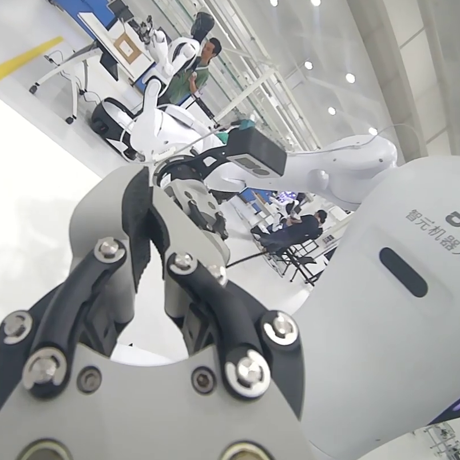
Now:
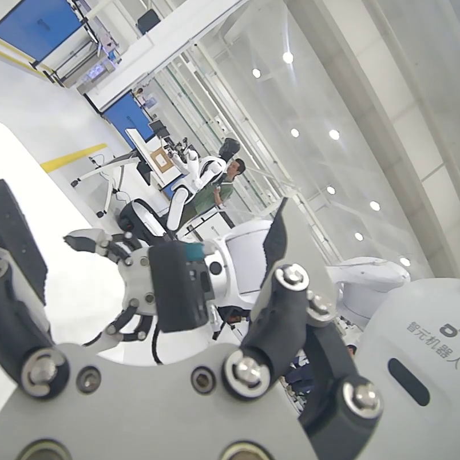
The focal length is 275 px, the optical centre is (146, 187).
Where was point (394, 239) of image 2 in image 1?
[366, 111]
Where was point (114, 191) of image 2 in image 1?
[81, 92]
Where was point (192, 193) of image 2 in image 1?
[165, 84]
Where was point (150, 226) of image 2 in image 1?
[126, 125]
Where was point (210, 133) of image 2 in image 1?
[180, 9]
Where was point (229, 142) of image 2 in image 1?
[201, 18]
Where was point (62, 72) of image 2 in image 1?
out of view
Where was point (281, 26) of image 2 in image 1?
out of view
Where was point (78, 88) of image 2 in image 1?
out of view
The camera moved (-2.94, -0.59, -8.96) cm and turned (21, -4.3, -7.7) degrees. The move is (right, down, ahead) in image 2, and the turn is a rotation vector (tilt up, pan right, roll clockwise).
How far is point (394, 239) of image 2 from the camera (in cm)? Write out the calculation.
Same point in image 1: (366, 111)
Lens distortion: too large to triangulate
Depth ≈ 484.3 cm
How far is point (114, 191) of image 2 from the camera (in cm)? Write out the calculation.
Same point in image 1: (81, 92)
Lens distortion: small
Corrected for the turn = (81, 92) rotated by (-21, 4.3, 7.7) degrees = (112, 191)
Shift in x = 112 − 114 = -2 px, too small to triangulate
Depth ≈ 327.6 cm
